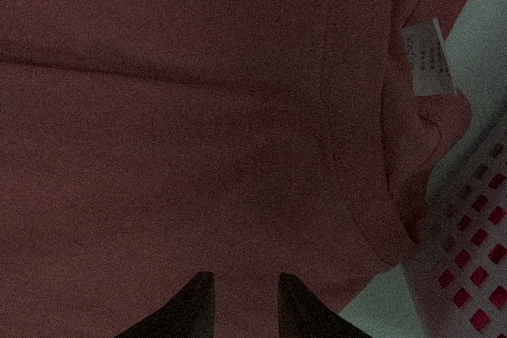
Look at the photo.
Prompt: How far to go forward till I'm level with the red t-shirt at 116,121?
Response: 5.0 centimeters

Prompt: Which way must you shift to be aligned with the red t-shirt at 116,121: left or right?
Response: left

